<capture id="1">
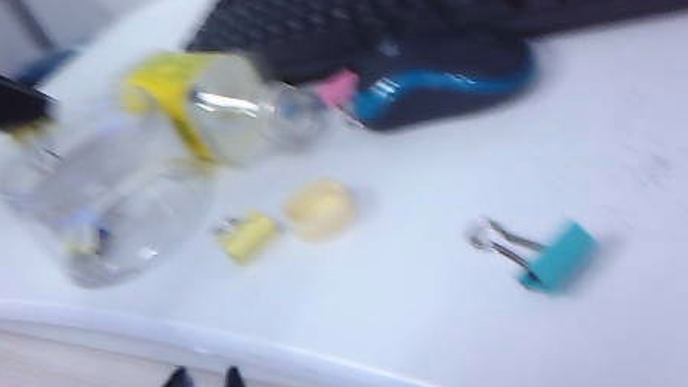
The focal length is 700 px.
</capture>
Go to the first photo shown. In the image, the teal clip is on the right.
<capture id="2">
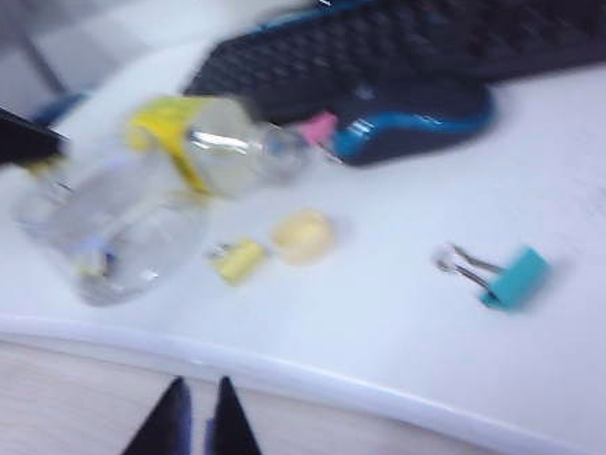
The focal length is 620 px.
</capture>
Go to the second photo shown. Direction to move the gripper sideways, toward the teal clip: right.
